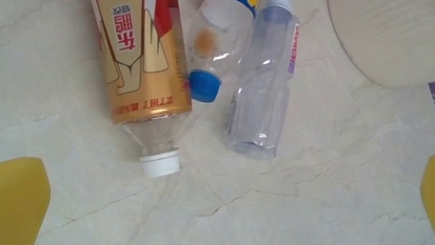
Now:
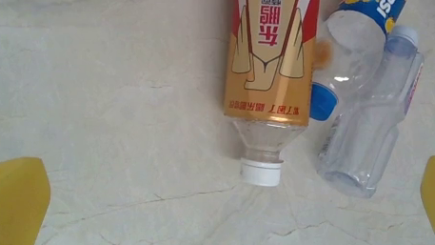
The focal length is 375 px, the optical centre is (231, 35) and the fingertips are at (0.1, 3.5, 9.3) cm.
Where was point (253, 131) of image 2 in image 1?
[140, 129]
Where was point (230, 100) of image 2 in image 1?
[112, 109]
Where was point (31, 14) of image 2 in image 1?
out of view
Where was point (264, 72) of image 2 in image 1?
[130, 75]
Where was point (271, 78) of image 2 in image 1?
[138, 78]
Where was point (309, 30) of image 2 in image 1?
[163, 26]
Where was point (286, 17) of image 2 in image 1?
[137, 20]
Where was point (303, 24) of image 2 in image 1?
[154, 22]
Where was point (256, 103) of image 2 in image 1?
[131, 104]
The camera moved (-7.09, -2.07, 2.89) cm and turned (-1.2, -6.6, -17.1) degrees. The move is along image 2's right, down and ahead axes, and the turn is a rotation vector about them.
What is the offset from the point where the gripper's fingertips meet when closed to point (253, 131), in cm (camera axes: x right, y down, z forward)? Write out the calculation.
Match in image 1: (140, 129)
Lens distortion: small
With the camera's turn undone = (140, 129) rotated by (1.2, 6.6, 17.1) degrees = (163, 95)
Shift in x = 163 - 253 = -90 px
Pixels from centre = 163 - 231 = -68 px
Depth = (focal length * move right - pixels from centre * move ahead) / shift = (375 * (-7.09) - (-68) * 2.89) / (-90) = (-2658.75 - (-196.52)) / (-90) = -2462.23 / (-90) = 27.4 cm
Right of the camera = (x - centre x) * depth / focal length = (253 - 231) * 27.4 / 375 = 1.6 cm
Down from the camera = (y - centre y) * depth / focal length = (131 - 35) * 27.4 / 375 = 7.0 cm
Offset = (right, down, depth) - fingertips = (1.6, 7.0, 27.4) - (0.1, 3.5, 9.3) = (1.5, 3.5, 18.1) cm
Is that point where the fingertips would close? no
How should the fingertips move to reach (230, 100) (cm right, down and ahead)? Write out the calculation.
Match in image 1: (112, 109)
Lens distortion: small
With the camera's turn undone = (112, 109) rotated by (1.2, 6.6, 17.1) degrees = (143, 68)
Shift in x = 143 - 230 = -87 px
Pixels from centre = 143 - 231 = -88 px
Depth = (focal length * move right - pixels from centre * move ahead) / shift = (375 * (-7.09) - (-88) * 2.89) / (-87) = (-2658.75 - (-254.32)) / (-87) = -2404.43 / (-87) = 27.6 cm
Right of the camera = (x - centre x) * depth / focal length = (230 - 231) * 27.6 / 375 = -0.1 cm
Down from the camera = (y - centre y) * depth / focal length = (100 - 35) * 27.6 / 375 = 4.8 cm
Offset = (right, down, depth) - fingertips = (-0.1, 4.8, 27.6) - (0.1, 3.5, 9.3) = (-0.2, 1.3, 18.3) cm
Is that point where the fingertips would close? no
